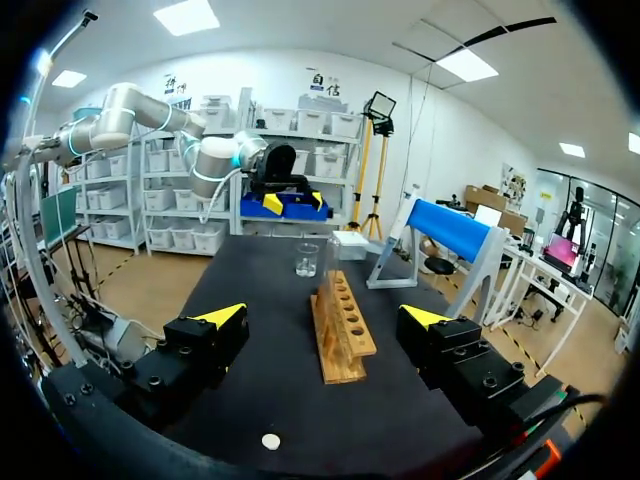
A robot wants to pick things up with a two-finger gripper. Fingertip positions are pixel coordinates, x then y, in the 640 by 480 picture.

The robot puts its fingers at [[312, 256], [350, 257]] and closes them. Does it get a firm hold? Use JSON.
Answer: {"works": true}

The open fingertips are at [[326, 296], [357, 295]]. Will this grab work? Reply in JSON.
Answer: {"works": false, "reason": "finger_hits_object"}

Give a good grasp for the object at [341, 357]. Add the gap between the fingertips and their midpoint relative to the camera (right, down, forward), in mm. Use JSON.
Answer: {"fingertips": [[314, 257], [351, 256]], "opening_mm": 59, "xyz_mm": [14, 34, 322]}

